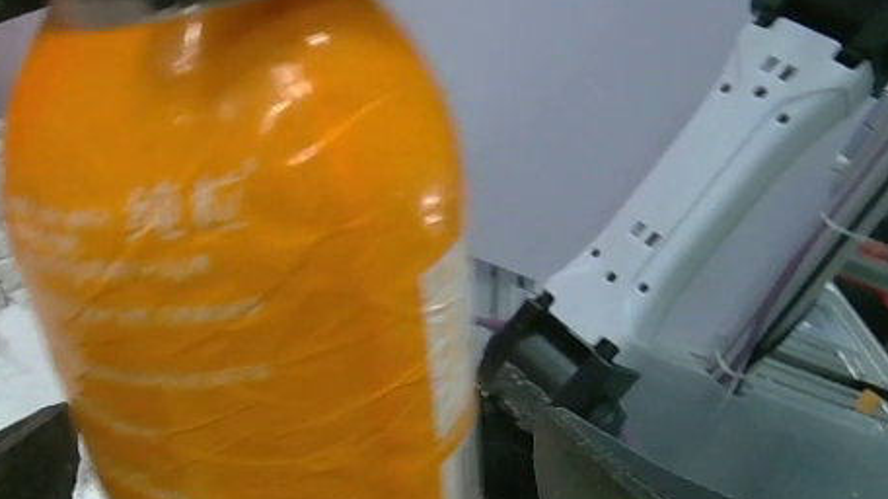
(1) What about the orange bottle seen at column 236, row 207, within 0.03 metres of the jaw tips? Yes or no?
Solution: no
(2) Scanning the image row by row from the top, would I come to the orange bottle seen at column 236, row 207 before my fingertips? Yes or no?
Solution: yes
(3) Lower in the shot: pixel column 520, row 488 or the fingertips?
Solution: pixel column 520, row 488
